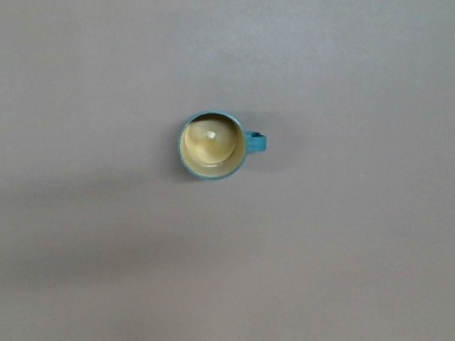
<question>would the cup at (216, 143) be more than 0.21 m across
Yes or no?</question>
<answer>No.</answer>
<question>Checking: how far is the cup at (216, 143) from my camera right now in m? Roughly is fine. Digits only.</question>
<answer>0.62</answer>
